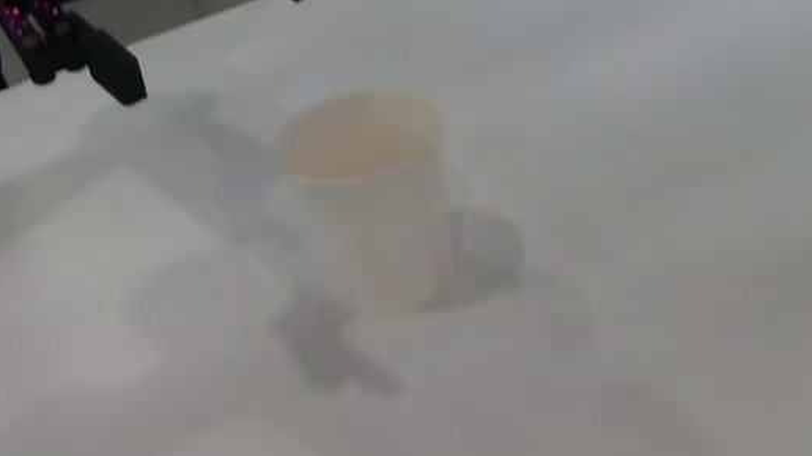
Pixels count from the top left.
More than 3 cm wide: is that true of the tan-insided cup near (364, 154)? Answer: yes
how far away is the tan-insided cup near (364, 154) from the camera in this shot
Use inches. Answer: 17.1 in
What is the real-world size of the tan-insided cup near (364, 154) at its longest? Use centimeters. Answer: 9.7 cm
